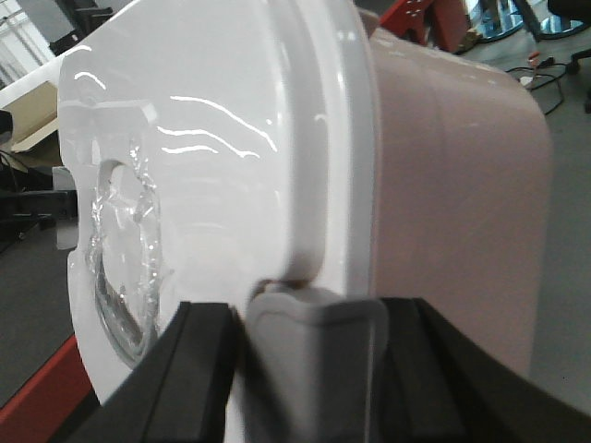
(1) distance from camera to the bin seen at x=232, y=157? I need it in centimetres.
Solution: 11.1 centimetres
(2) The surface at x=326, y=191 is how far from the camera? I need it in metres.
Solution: 0.118 metres
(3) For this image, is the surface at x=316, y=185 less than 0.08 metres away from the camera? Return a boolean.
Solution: False
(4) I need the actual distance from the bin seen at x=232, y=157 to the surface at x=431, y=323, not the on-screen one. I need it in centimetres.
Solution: 5.9 centimetres
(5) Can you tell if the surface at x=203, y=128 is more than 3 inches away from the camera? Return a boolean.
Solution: True
